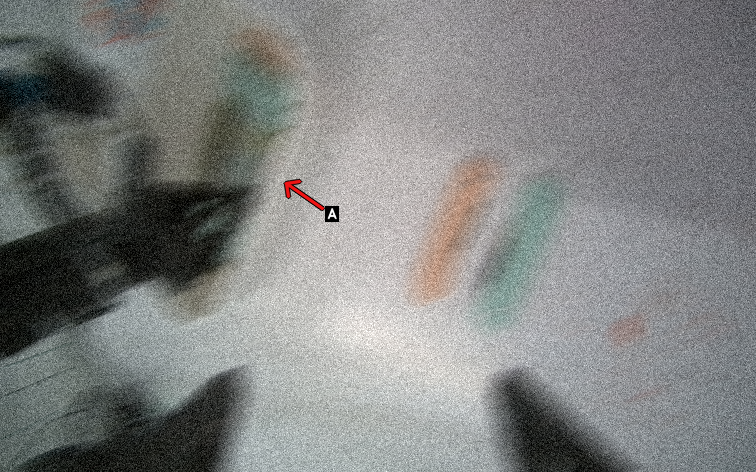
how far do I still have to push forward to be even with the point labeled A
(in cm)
13.0 cm
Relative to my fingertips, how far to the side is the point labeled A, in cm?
6.2 cm to the left
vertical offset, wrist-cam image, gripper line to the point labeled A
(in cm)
3.2 cm up
